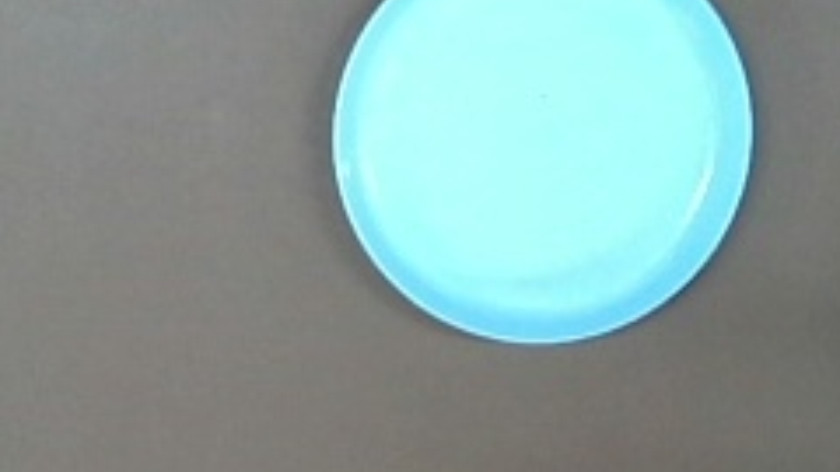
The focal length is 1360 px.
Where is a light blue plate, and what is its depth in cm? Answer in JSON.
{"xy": [544, 99], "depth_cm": 61.5}
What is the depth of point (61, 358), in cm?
65.3
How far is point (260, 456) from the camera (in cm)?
65.6
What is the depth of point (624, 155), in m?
0.617
